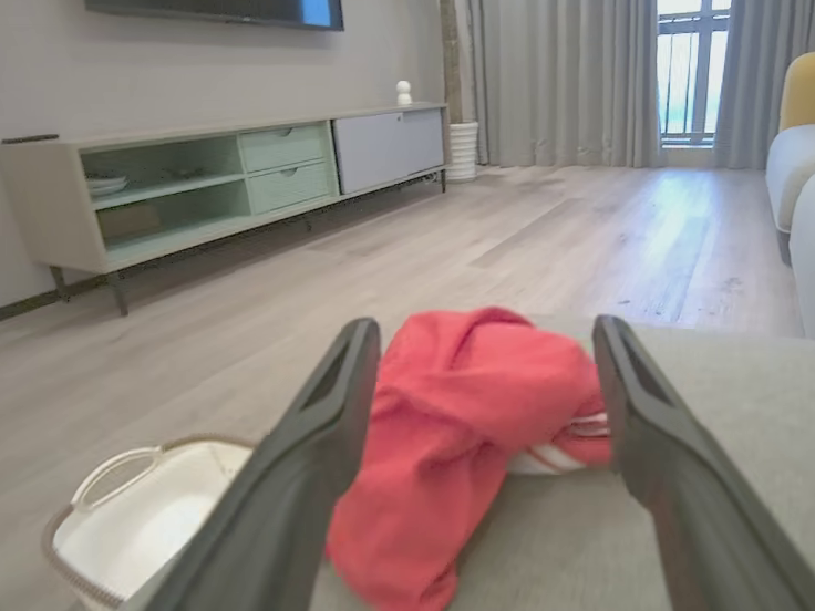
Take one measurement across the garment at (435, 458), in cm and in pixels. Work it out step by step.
Actual span ≈ 16.0 cm
Edges: (330, 558), (565, 336)
Span in the image = √((565 − 330)² + (558 − 336)²) = 323 px
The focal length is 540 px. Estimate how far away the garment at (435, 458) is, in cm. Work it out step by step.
Depth = focal length × actual span / span in the image = 540 × 16.0 / 323 = 26.7 cm
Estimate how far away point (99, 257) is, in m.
1.51
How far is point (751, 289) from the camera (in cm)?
156.2
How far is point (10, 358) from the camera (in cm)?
136.4
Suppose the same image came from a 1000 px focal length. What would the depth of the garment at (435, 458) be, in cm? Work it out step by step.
Depth = focal length × actual span / span in the image = 1000 × 16.0 / 323 = 49.5 cm
